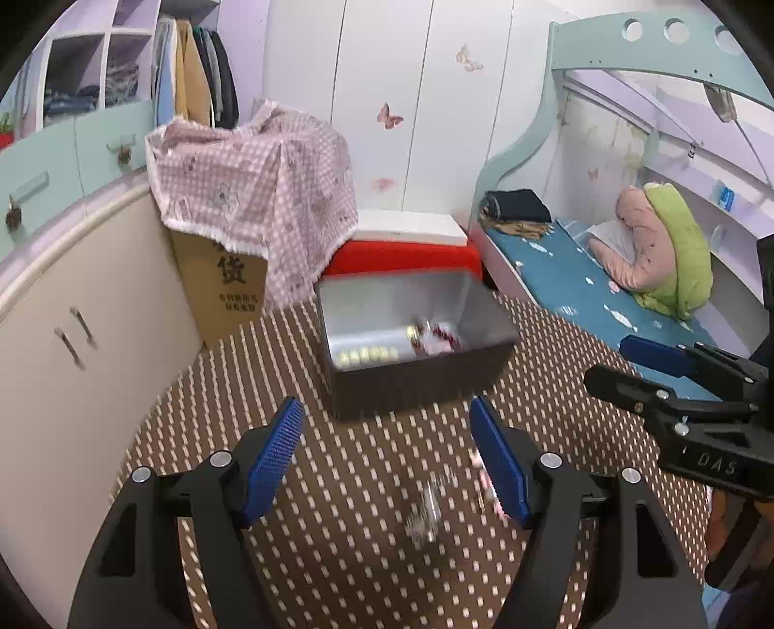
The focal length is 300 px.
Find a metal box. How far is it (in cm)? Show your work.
Position in the image: (366, 313)
Edge pixels: (413, 271), (427, 404)
Size in the image = √((427 - 413)² + (404 - 271)²) = 134 px
Actual size ≈ 11.3 cm
Depth = focal length · actual size / size in the image = 300 · 11.3 / 134 = 25.3 cm
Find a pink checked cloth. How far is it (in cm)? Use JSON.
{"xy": [267, 188], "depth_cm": 66.4}
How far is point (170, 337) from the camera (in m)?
0.837
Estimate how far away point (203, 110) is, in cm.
73.8
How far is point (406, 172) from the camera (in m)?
1.374
